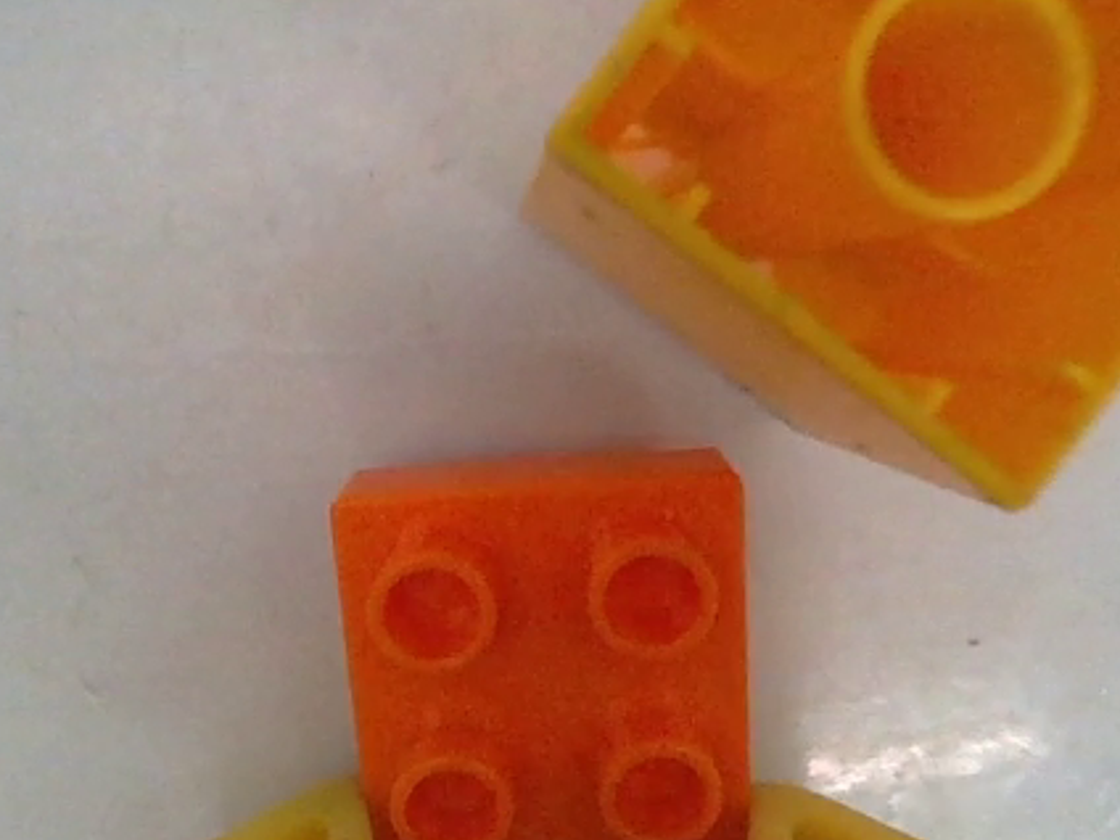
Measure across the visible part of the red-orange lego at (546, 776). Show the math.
Physical size ≈ 3.0 cm
Endpoints: (363, 781), (749, 772)
Size in the image = √((749 − 363)² + (781 − 772)²) = 386 px
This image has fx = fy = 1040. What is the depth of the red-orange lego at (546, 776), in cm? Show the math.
Depth = focal length × physical size / size in the image = 1040 × 3.0 / 386 = 8.1 cm
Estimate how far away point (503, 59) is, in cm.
8.9
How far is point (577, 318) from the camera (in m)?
0.093
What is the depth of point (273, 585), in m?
0.094
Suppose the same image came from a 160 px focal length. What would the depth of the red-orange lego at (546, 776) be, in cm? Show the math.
Depth = focal length × physical size / size in the image = 160 × 3.0 / 386 = 1.2 cm
